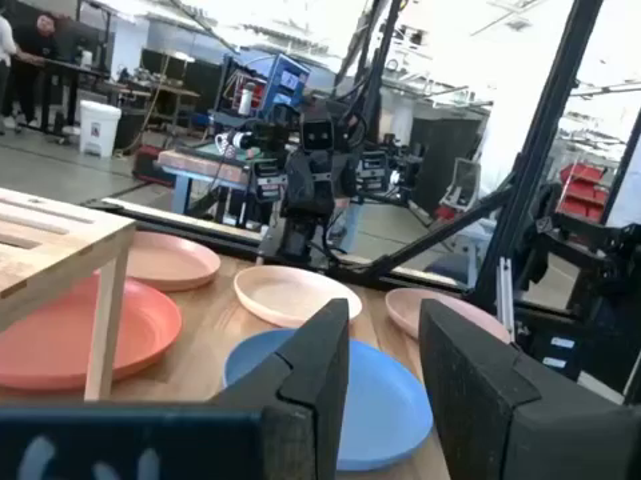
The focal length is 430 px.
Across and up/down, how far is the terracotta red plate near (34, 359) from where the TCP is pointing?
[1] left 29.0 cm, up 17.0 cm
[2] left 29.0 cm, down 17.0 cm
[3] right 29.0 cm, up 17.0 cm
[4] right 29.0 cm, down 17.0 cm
2
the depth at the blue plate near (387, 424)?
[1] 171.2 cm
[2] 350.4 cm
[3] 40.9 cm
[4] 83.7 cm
3
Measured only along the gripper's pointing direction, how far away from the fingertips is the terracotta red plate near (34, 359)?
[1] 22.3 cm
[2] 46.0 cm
1
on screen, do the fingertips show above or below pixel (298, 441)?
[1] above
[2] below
1
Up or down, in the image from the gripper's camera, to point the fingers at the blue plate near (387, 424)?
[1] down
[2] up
1
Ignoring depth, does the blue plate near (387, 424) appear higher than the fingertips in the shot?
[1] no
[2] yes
1
